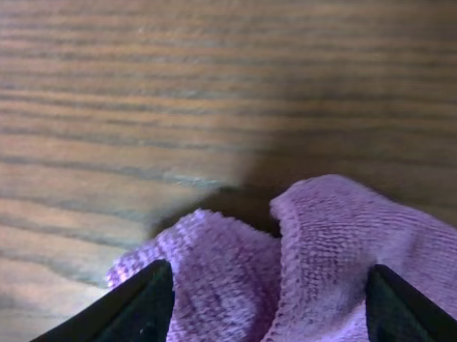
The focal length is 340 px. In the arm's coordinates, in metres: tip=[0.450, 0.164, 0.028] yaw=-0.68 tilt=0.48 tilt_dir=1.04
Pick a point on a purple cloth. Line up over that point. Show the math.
Purple cloth: at (269, 296)
Spot straight below the gripper: (272, 273)
Gap right in the picture ≈ -0.001 m
Gap up in the picture ≈ -0.007 m
Picture right, in the arm's axes = (cos(yaw), sin(yaw)) = (cos(-0.68), sin(-0.68)) = (0.778, -0.629)
Picture up, in the arm's axes = (-sin(yaw), cos(yaw)) = (0.629, 0.778)
Move = gap right × picture right + gap up × picture up = -0.001 × (0.778, -0.629) + (-0.007) × (0.629, 0.778) = (-0.005, -0.005) m
Goal = tip + move = (0.450, 0.164) + (-0.005, -0.005) = (0.445, 0.159) m
Distance to move = √((-0.005)² + (-0.005)²) = 0.007 m
Lined up before the move (within 0.02 m)? 0.007 < 0.02, so yes
